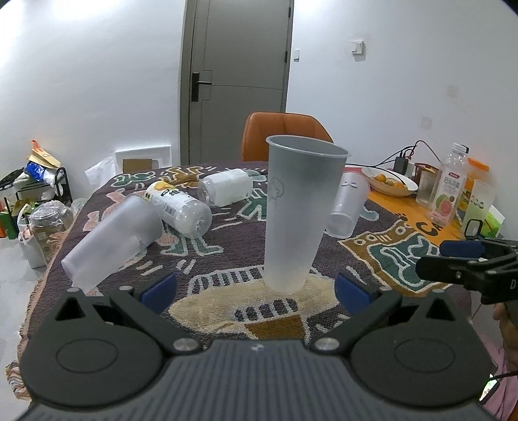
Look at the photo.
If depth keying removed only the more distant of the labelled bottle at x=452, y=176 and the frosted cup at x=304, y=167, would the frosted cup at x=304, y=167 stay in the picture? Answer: yes
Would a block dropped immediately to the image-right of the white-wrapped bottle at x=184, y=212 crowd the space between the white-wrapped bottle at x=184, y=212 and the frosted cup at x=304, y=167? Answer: yes
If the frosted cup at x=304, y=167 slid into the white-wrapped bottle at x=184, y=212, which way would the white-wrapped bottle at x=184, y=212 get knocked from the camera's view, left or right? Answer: left
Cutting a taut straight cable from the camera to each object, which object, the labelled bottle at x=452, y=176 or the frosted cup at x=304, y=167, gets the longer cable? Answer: the labelled bottle
